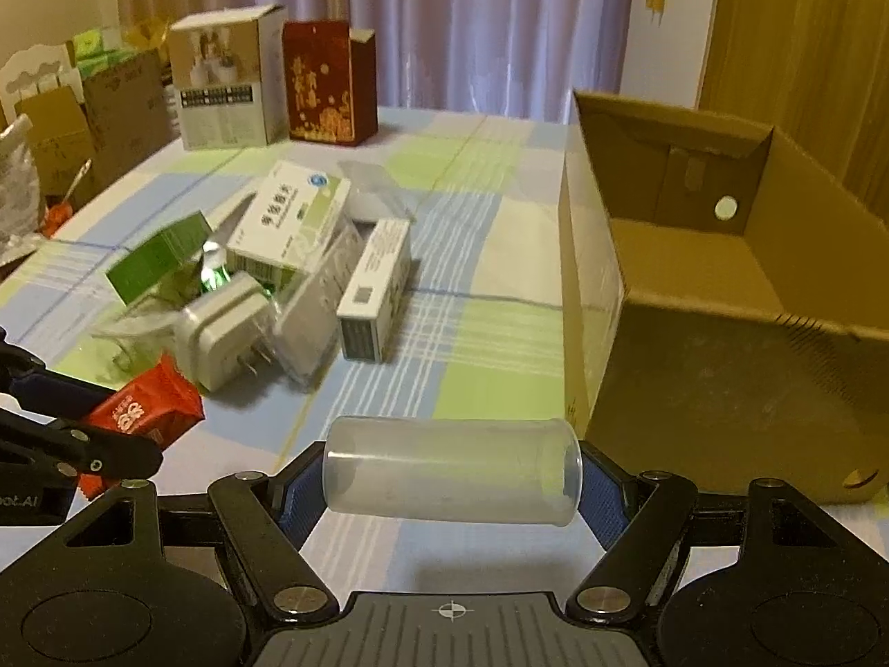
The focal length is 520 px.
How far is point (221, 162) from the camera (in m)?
0.601
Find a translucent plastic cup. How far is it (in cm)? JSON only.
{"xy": [454, 470], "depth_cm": 12.4}
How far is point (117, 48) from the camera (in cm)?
110.7
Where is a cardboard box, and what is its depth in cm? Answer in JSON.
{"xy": [227, 55], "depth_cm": 54.9}
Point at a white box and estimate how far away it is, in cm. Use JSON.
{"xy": [366, 311], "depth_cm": 32.0}
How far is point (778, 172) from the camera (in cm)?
40.8
